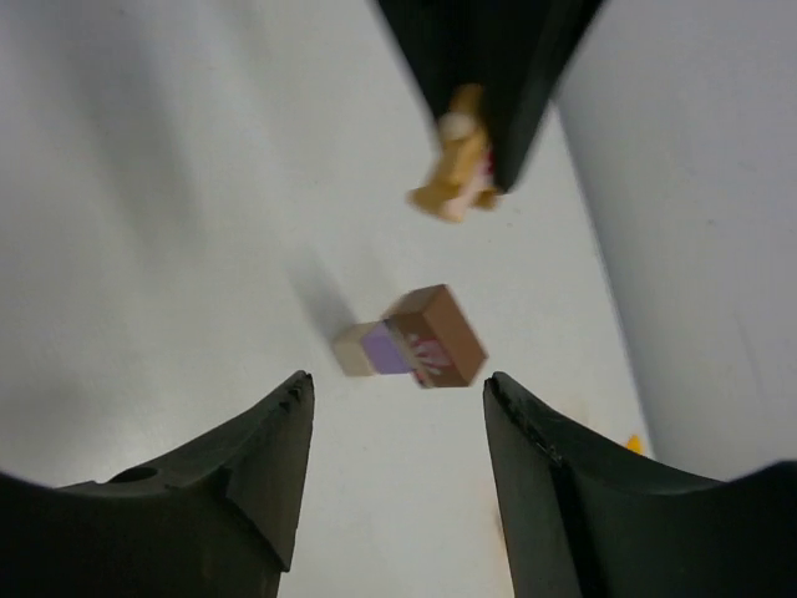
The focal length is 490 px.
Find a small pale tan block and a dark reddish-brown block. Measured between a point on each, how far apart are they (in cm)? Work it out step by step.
Small pale tan block: pixel (346, 348), depth ≈ 34.4 cm
Dark reddish-brown block: pixel (430, 324), depth ≈ 28.4 cm
Offset across the image ≈ 5.8 cm
Depth offset = 34.4 − 28.4 = 6.0 cm
Total distance = √(offset across the image² + depth offset²) = √(5.8² + 6.0²) = 8.3 cm
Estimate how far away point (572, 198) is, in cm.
66.1
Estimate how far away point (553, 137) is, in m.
0.645
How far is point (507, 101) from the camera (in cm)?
13.9
